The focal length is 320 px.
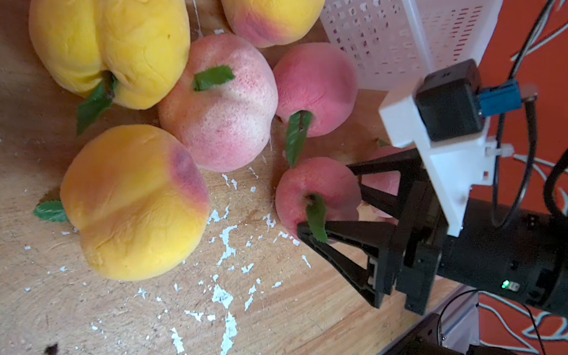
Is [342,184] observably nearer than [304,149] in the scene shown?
Yes

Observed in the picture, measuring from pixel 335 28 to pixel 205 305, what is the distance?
28.3 cm

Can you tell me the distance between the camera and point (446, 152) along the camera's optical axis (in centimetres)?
18.9

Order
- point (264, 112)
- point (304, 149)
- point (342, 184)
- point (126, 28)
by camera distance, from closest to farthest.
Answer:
point (126, 28), point (264, 112), point (342, 184), point (304, 149)

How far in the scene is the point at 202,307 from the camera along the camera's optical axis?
246mm

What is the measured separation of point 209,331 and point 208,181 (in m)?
0.114

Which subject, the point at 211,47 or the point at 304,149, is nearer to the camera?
the point at 211,47

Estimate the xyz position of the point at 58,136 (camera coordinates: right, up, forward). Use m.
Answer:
(-0.136, 0.023, 0.177)

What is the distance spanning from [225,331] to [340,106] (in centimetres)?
19.8

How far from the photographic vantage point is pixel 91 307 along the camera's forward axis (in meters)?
0.186

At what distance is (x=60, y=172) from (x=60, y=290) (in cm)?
6.7

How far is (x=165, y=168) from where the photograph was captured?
155 mm

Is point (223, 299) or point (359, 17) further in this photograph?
point (359, 17)

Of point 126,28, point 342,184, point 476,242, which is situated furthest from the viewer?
point 342,184

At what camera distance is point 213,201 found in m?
0.259

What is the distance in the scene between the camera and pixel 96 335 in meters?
0.186

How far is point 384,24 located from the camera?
31.1 centimetres

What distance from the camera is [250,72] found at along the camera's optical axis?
194 mm

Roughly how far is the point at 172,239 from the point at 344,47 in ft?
0.914

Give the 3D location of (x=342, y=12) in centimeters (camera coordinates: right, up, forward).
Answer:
(5.2, 14.7, 33.5)

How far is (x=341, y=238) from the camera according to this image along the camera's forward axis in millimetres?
259

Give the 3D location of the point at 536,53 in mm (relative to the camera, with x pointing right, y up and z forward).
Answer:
(430, 198, 661)

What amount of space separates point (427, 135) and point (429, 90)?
2.2cm
